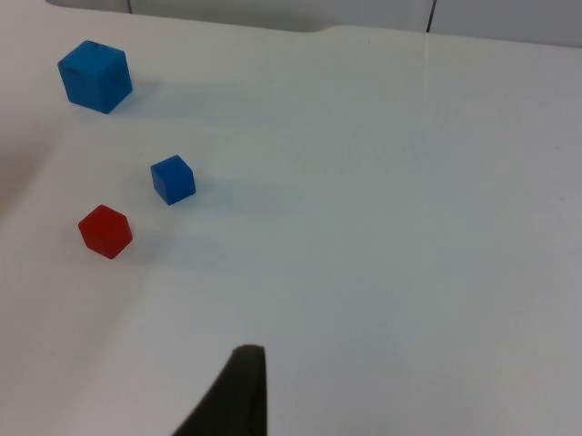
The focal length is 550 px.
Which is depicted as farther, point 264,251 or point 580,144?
point 580,144

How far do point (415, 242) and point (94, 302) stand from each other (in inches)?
10.94

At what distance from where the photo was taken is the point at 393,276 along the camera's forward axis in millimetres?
472

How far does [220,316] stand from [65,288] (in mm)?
129

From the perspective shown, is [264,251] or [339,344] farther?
[264,251]

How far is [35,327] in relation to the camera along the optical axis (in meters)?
0.430

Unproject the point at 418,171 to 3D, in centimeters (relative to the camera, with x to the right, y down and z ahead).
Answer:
(12.9, -6.3, 55.8)

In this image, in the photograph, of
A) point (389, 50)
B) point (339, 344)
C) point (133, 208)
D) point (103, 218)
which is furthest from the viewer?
point (389, 50)

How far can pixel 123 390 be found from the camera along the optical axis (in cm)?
40.0

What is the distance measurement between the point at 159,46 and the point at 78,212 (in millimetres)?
277

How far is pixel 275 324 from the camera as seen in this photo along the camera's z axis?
0.438m

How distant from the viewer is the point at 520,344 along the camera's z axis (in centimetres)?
43.4

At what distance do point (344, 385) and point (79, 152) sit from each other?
1.150 feet

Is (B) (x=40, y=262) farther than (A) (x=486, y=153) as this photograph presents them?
No

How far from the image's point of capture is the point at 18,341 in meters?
0.422

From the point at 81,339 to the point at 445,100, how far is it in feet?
1.504

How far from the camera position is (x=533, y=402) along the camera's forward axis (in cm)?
40.4

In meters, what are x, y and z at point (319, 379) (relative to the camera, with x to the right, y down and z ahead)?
(0.022, 0.108, 0.409)

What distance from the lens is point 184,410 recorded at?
1.285 ft

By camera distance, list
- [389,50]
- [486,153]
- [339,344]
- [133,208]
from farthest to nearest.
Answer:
[389,50] > [486,153] > [133,208] > [339,344]

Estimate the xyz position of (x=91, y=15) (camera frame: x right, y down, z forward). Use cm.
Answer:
(-25.7, -28.3, 72.4)

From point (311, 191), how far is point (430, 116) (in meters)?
0.180

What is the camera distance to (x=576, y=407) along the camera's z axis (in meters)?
0.402
